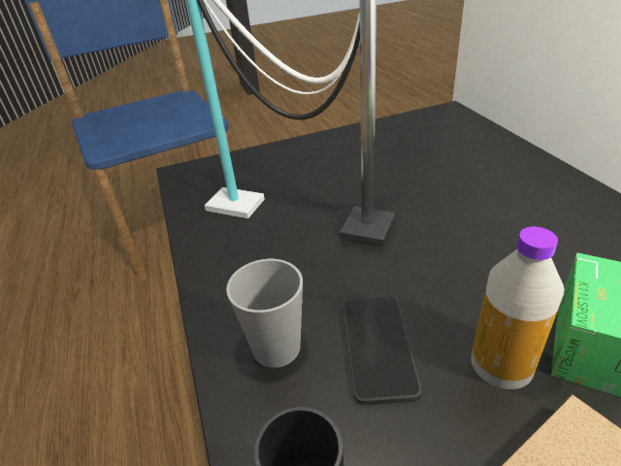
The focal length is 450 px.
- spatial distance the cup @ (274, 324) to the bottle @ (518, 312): 23 centimetres
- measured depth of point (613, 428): 40 centimetres
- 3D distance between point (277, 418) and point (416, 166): 59 centimetres
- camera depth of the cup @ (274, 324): 46 centimetres
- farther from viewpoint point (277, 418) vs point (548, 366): point (548, 366)
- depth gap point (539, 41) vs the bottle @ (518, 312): 40 centimetres
